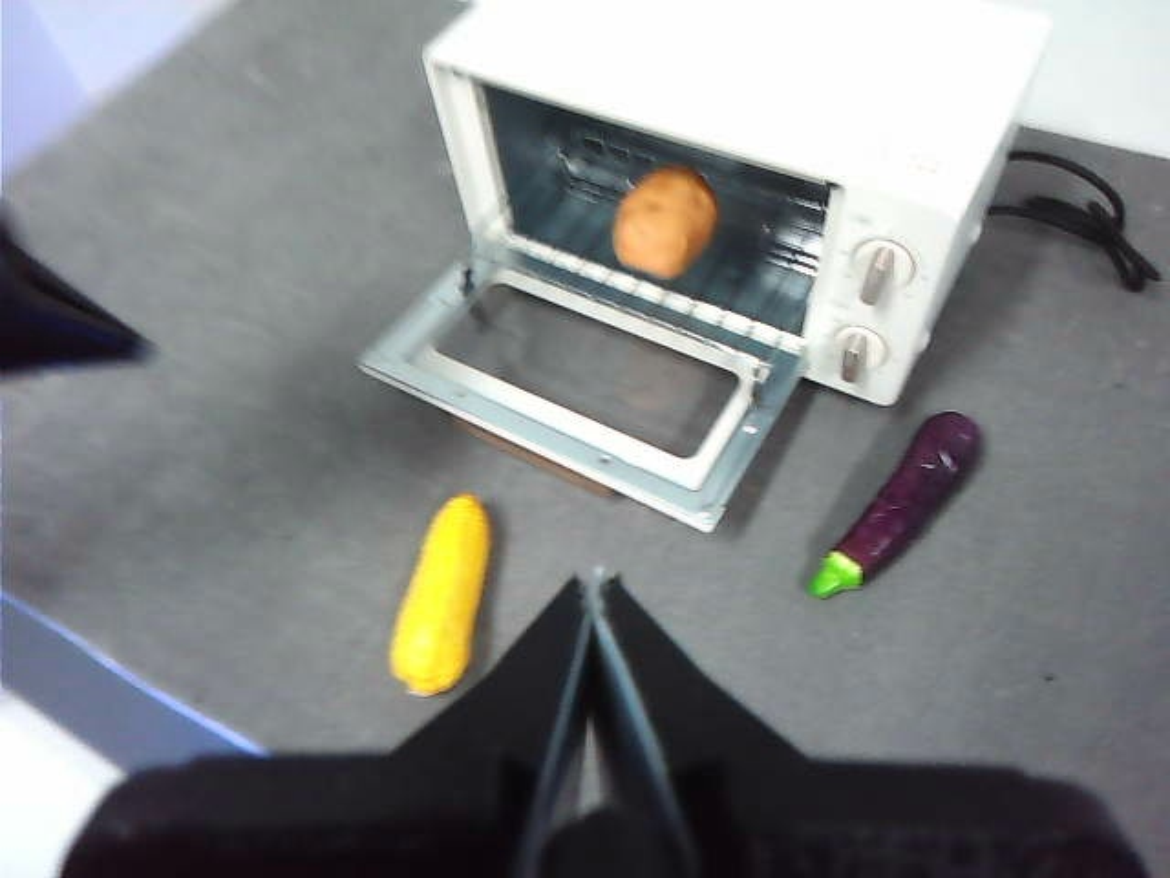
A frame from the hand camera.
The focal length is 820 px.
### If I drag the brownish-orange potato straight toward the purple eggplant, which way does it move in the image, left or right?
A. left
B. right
B

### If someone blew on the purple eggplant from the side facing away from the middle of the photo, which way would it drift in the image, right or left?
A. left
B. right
A

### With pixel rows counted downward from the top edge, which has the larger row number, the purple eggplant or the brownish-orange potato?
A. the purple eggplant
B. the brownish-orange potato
A

